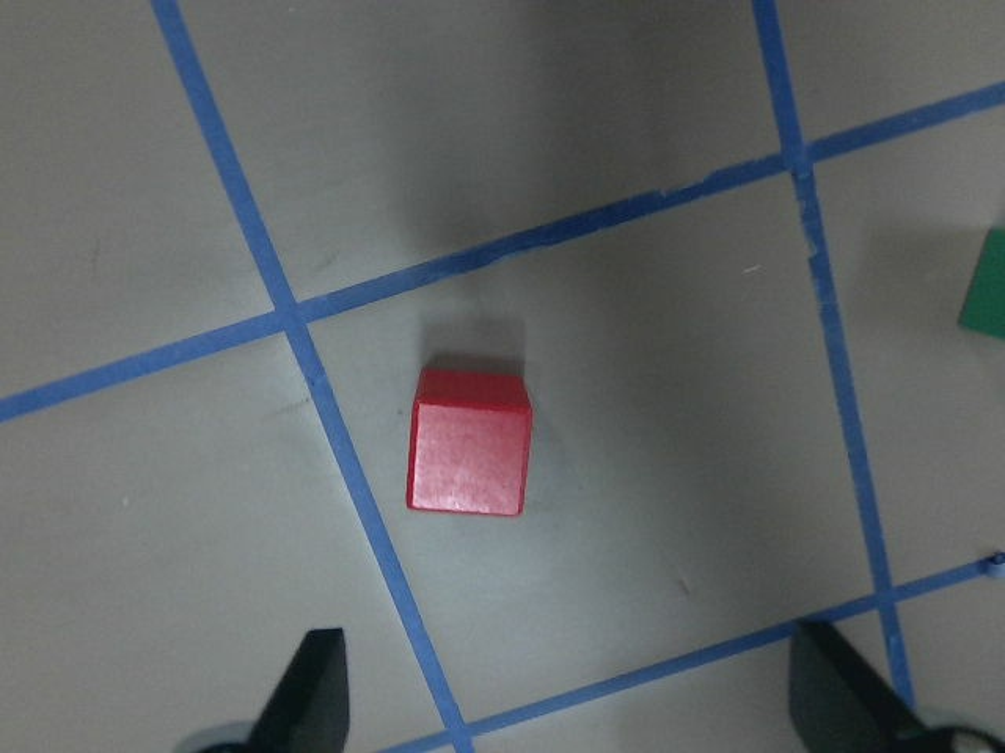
1. If someone pokes the right side of the red block at (x=468, y=451) from the camera's perspective, does it slide closer or farther with respect to the green cube at (x=982, y=314)?
a. closer
b. farther
b
2. If you stood in front of the camera facing into its lens, which hand would be on the side of the green cube at (x=982, y=314): right or left?
a. right
b. left
b
3. If the photo is trimmed a little at a time from the top, which of the red block at (x=468, y=451) or the green cube at (x=982, y=314) gets cut off first?
a. the green cube
b. the red block
a
